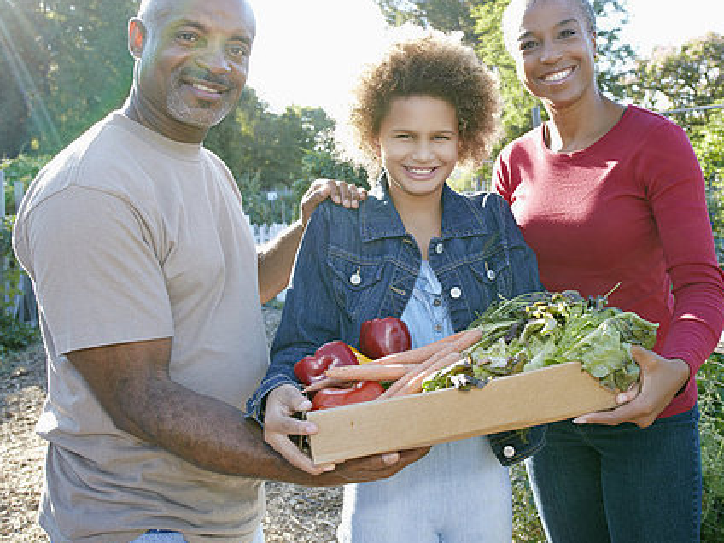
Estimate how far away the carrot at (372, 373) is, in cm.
161.0
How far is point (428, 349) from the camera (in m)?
1.70
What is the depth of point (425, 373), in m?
1.60
